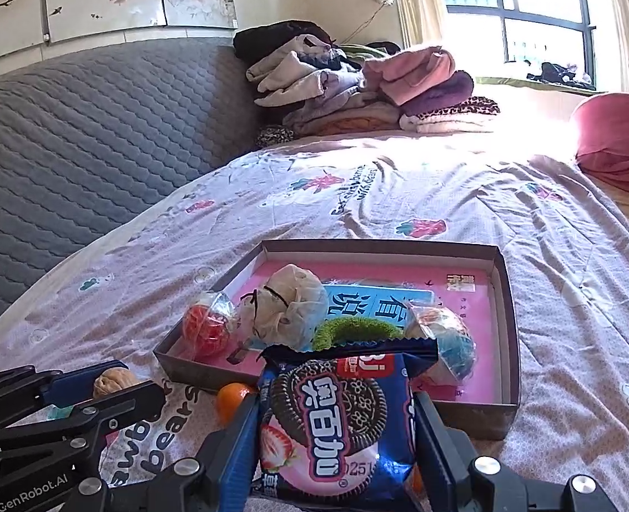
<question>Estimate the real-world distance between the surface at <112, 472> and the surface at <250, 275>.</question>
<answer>~28.9 cm.</answer>
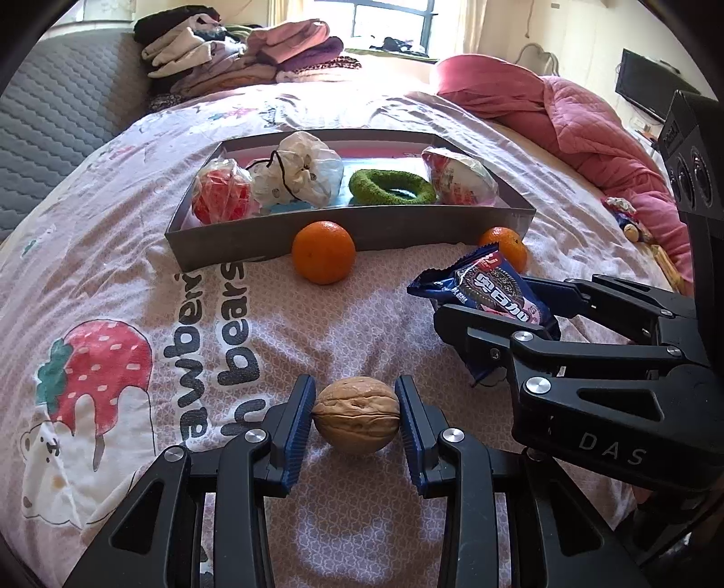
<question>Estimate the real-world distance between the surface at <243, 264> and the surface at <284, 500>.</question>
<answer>~14.4 cm.</answer>
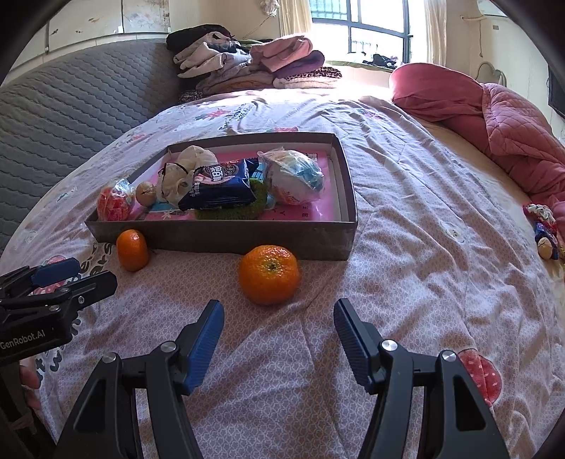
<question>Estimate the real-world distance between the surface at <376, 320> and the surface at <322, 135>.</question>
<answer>~28.2 cm.</answer>
